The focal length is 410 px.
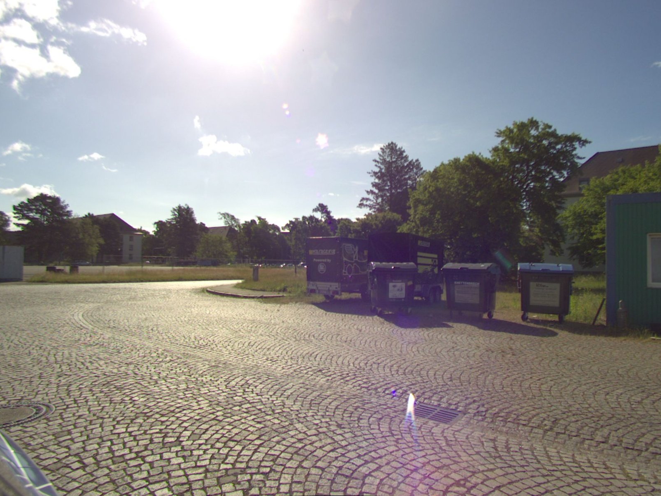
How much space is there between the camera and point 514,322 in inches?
392

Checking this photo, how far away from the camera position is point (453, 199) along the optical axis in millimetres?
29876

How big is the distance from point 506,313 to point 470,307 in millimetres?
2046

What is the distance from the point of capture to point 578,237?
5900cm

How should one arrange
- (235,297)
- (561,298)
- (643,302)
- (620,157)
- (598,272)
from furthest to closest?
1. (620,157)
2. (598,272)
3. (235,297)
4. (561,298)
5. (643,302)

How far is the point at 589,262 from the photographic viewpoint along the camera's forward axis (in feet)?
159

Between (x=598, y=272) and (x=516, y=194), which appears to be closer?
(x=516, y=194)

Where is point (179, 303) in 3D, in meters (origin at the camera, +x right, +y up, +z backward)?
(-5.41, -1.92, -14.91)

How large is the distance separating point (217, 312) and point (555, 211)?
28644mm

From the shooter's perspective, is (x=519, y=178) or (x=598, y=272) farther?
(x=598, y=272)

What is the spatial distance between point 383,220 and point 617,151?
3833 centimetres

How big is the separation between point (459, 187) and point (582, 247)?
26.0m

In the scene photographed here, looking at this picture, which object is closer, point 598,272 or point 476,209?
point 476,209

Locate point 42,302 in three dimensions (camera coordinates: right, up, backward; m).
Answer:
(-10.19, -1.87, -14.74)

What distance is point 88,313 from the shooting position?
11713 mm

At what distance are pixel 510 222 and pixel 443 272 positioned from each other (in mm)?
22062

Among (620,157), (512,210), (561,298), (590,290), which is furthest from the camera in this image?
(620,157)

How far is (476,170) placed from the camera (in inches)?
1252

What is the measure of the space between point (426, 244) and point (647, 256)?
267 inches

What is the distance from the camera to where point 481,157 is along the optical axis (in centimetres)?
3251

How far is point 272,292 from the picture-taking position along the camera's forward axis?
19.3 m

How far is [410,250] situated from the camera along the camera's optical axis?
13.2m

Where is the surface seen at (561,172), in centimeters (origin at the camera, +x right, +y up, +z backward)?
(1742, 551, -3078)
